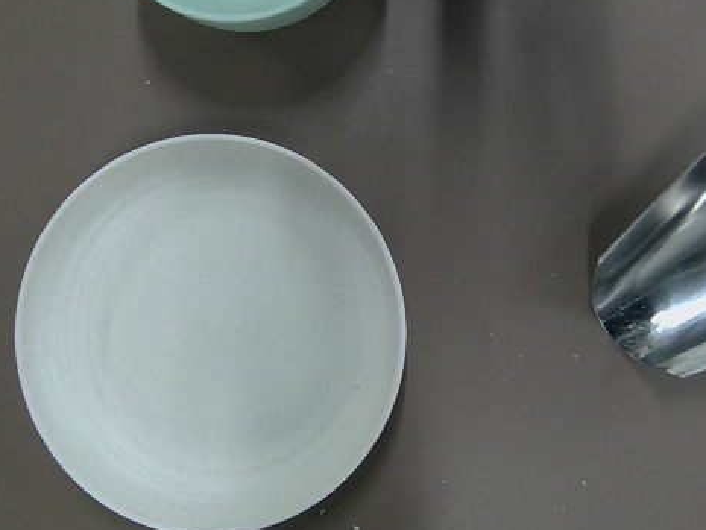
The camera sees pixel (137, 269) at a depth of 0.386 m.
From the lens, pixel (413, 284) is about 0.368 m away.
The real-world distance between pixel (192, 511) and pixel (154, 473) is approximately 0.030 m.
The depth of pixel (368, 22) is 0.380 m.
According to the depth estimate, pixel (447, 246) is 0.366 m from the camera.
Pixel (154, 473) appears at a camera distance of 0.373 m.
